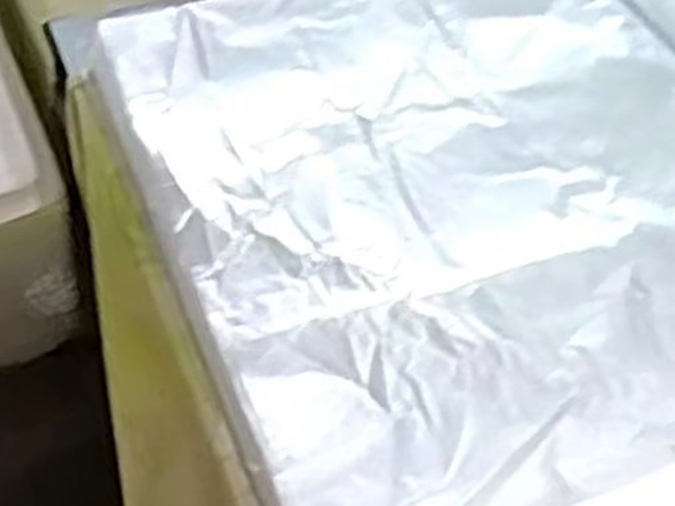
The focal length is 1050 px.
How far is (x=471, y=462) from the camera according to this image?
36.6cm

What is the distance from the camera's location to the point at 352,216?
42.0 centimetres

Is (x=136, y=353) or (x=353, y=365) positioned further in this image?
(x=136, y=353)

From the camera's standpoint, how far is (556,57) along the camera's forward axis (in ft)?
1.55

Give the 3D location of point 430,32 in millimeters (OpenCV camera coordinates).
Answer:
(39, -96, 476)

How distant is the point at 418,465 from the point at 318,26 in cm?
20.5

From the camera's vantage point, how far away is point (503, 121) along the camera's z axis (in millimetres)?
453

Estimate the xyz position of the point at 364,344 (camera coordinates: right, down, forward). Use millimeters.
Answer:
(9, 34, 388)

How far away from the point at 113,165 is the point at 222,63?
0.07 m

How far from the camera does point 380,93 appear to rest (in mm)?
455

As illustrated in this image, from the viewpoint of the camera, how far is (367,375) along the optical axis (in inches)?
15.08

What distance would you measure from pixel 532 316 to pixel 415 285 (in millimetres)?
44

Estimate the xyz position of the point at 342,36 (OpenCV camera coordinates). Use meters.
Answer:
(0.001, -0.094, 0.469)

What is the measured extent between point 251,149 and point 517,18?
0.14m

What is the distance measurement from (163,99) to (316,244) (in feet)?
0.31

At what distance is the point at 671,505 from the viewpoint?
325 millimetres

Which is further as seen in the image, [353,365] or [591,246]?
[591,246]

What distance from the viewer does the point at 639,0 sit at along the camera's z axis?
19.64 inches

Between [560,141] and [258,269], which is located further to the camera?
[560,141]

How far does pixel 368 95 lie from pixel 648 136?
11.6 cm

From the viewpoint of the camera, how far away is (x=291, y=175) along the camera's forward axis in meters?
0.43
